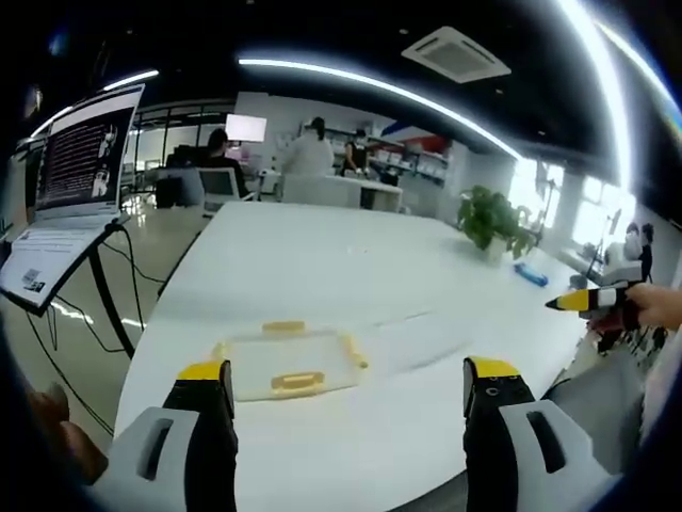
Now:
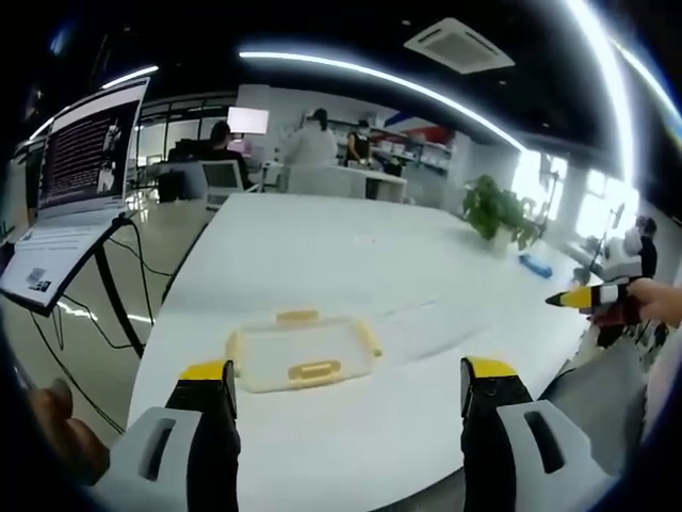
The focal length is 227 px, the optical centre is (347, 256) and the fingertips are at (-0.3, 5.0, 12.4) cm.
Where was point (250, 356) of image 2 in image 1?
[236, 365]
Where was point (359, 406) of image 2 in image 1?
[342, 418]
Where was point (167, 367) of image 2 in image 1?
[157, 372]
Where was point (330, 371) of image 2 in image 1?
[313, 382]
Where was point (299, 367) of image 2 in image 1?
[282, 377]
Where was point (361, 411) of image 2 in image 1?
[344, 423]
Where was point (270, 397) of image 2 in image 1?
[253, 406]
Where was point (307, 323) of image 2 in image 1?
[293, 334]
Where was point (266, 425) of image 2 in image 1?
[249, 433]
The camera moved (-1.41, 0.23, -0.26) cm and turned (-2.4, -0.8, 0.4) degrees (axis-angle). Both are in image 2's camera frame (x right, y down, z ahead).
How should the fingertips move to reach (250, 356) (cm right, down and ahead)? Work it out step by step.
In image 1: (236, 365)
Lens distortion: too large to triangulate
Depth ≈ 25.4 cm
Right of the camera ≈ -12.5 cm
Down from the camera ≈ 12.9 cm
From the fingertips = (right, down, depth) − fingertips = (-12.5, 12.9, 25.4) − (-0.3, 5.0, 12.4) = (-12.2, 7.9, 13.0) cm
Between the fingers? no
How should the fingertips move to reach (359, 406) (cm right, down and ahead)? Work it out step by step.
In image 1: (342, 418)
Lens distortion: too large to triangulate
Depth ≈ 21.7 cm
Right of the camera ≈ 1.4 cm
Down from the camera ≈ 17.2 cm
From the fingertips = (right, down, depth) − fingertips = (1.4, 17.2, 21.7) − (-0.3, 5.0, 12.4) = (1.7, 12.2, 9.3) cm
Between the fingers? no
